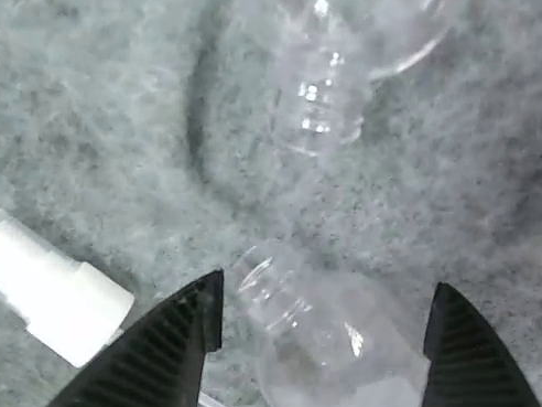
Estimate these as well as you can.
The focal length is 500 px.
Please give distance of the surface at (193, 150) from the surface at (527, 60). I need it in inches.

Roughly 3.3 inches.

What is the depth value of the surface at (291, 396), in inches?

Looks like 6.4 inches.

How far apart, point to point, are the surface at (208, 310) and the surface at (539, 367), in inches?

About 4.5 inches, straight-line.

